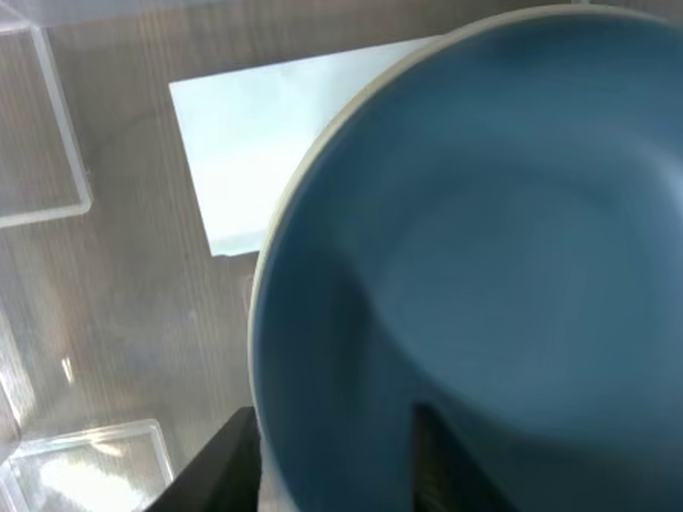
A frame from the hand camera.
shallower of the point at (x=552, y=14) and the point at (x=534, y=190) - The point at (x=552, y=14).
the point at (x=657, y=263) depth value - 0.201 meters.
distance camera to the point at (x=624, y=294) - 0.207 meters.
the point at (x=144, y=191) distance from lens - 0.200 meters.
